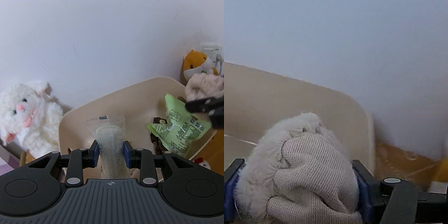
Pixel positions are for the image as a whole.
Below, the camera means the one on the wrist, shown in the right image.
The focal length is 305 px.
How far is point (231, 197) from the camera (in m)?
0.103
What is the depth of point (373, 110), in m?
0.368
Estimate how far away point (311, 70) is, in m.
0.362
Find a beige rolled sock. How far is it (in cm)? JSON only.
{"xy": [305, 177], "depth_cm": 10.1}
